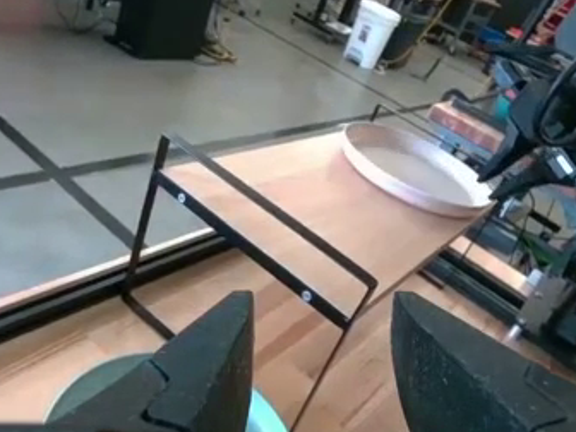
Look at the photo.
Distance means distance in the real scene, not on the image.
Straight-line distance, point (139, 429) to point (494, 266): 0.88 metres.
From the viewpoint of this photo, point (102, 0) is 3.97 metres away.
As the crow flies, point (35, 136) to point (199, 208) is 2.33 metres.
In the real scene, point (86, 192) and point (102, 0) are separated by 2.33 metres, point to point.
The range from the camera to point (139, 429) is 0.06 metres.
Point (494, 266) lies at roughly 0.86 metres from the camera.
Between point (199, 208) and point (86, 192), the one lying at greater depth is point (86, 192).
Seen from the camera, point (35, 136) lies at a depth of 2.47 metres.
